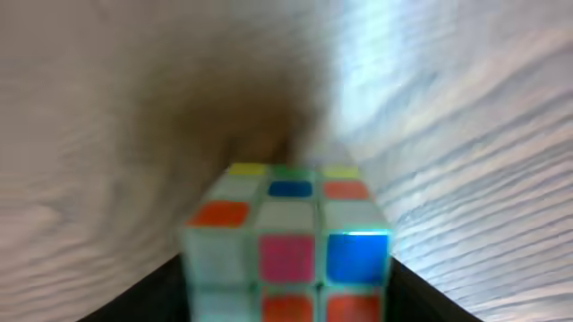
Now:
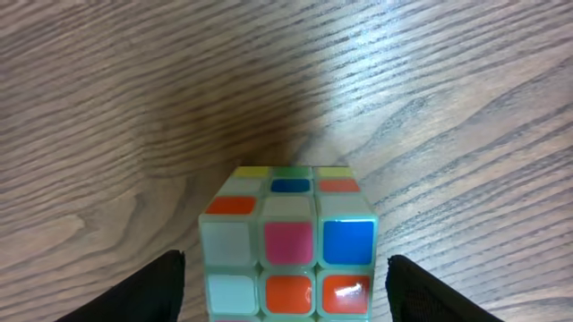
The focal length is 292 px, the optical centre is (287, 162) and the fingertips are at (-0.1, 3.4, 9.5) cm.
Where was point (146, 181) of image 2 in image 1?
[124, 167]
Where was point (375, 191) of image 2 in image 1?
[379, 177]
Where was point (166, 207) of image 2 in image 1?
[146, 194]
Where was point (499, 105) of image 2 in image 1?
[520, 79]
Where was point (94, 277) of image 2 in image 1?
[71, 273]
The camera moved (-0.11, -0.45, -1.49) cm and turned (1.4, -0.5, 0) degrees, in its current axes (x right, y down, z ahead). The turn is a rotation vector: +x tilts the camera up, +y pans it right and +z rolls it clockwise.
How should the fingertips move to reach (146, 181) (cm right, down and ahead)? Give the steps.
Match in image 1: (124, 167)
Lens distortion: small
With the camera's turn undone = (124, 167) rotated by (-1.4, 0.5, 0) degrees = (127, 174)
Parallax in x = 127 - 146 = -19 px
Pixels from centre = 127 - 287 = -160 px
Depth = (focal length * move right - pixels from centre * move ahead) / parallax = (292 * (-0.11) - (-160) * (-1.49)) / (-19) = (-32.12 - 238.4) / (-19) = -270.52 / (-19) = 14.2 cm
Right of the camera = (x - centre x) * depth / focal length = (146 - 287) * 14.2 / 292 = -6.9 cm
Down from the camera = (y - centre y) * depth / focal length = (181 - 162) * 14.2 / 292 = 0.9 cm
Offset = (right, down, depth) - fingertips = (-6.9, 0.9, 14.2) - (-0.1, 3.4, 9.5) = (-6.8, -2.5, 4.7) cm
If I closed now, would that point be between the fingertips? no
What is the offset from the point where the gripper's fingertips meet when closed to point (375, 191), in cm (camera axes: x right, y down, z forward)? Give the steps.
Match in image 1: (379, 177)
Lens distortion: small
With the camera's turn undone = (379, 177) rotated by (-1.4, 0.5, 0) degrees = (382, 184)
Parallax in x = 382 - 375 = 7 px, too small to triangulate
Depth ~ 14.5 cm
Right of the camera = (x - centre x) * depth / focal length = (375 - 287) * 14.5 / 292 = 4.4 cm
Down from the camera = (y - centre y) * depth / focal length = (191 - 162) * 14.5 / 292 = 1.4 cm
Offset = (right, down, depth) - fingertips = (4.4, 1.4, 14.5) - (-0.1, 3.4, 9.5) = (4.5, -2.0, 5.0) cm
If I closed now, would that point be between the fingertips? no
